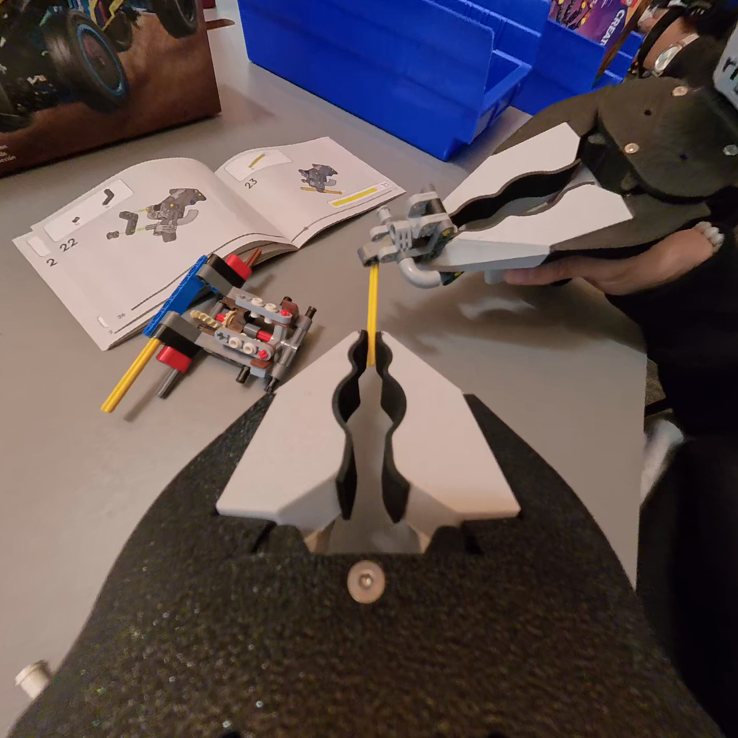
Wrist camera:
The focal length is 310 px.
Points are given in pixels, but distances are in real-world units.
- Measure the spot at (694, 554) to the spot at (1, 34), straight line.
- around 500 millimeters
- The spot at (131, 310) and the spot at (350, 275): which is further from the camera?
- the spot at (350, 275)
- For the log: distance between the spot at (215, 167) and the spot at (18, 540)?
- around 272 millimeters
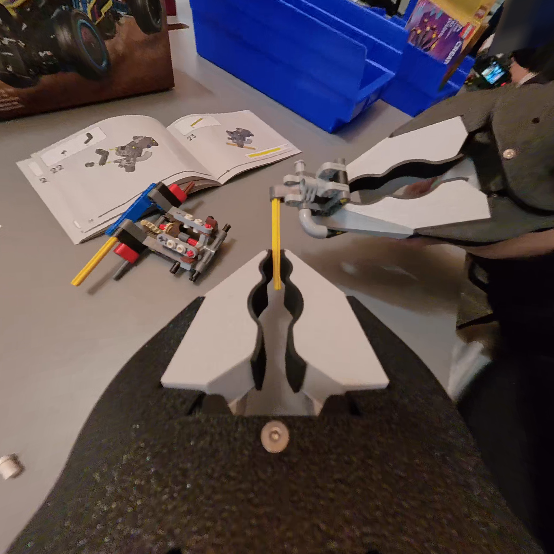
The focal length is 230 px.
- Measure the spot at (385, 448) to the spot at (532, 290), straight line.
- around 297 millimeters
- The spot at (385, 448) and the spot at (295, 83): which is further from the camera?
- the spot at (295, 83)
- For the log: distance between the spot at (295, 83) and the spot at (334, 380)?
- around 404 millimeters
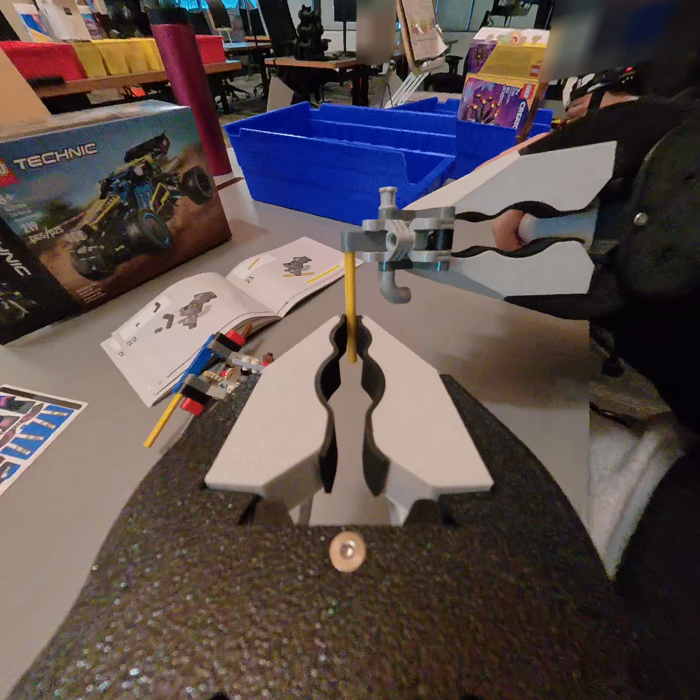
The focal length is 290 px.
- Measure the spot at (535, 414) to the spot at (65, 438), straight line.
- around 346 millimeters
- The spot at (65, 438) and the spot at (479, 330): which is further from the camera?
- the spot at (479, 330)
- For the log: distance between the spot at (282, 59) and the spot at (117, 337)?
- around 3466 millimeters
